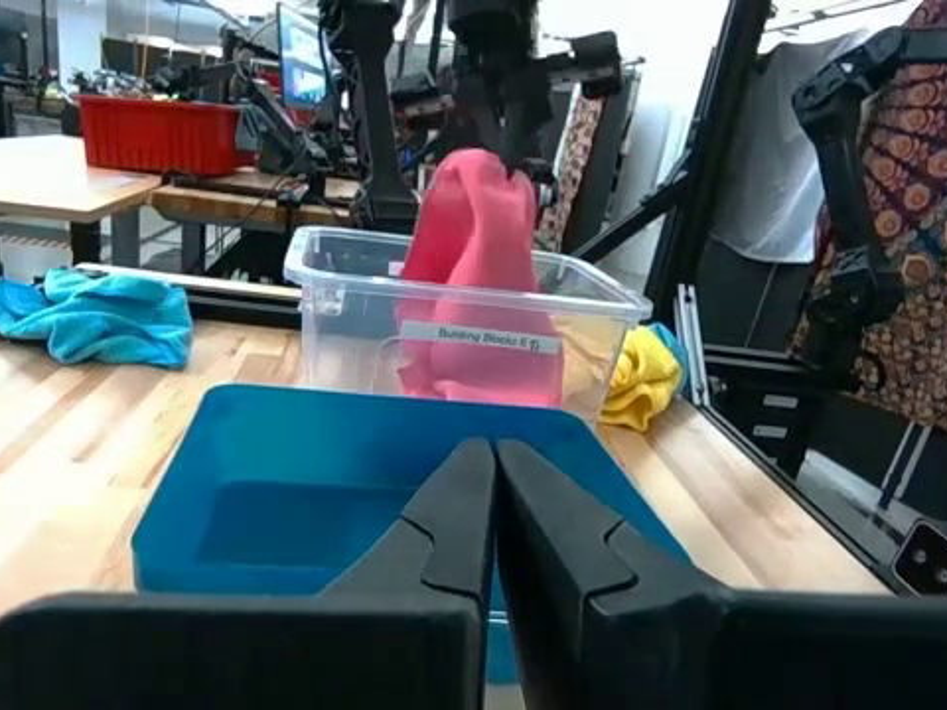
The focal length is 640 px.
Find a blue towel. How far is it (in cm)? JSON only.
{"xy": [113, 318], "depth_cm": 58.5}
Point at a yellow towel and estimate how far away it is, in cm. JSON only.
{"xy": [648, 367], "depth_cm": 65.8}
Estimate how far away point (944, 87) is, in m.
1.934
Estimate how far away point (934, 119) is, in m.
1.977
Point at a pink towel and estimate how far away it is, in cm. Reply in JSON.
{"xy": [486, 357], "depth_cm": 44.7}
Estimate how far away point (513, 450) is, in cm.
10.0
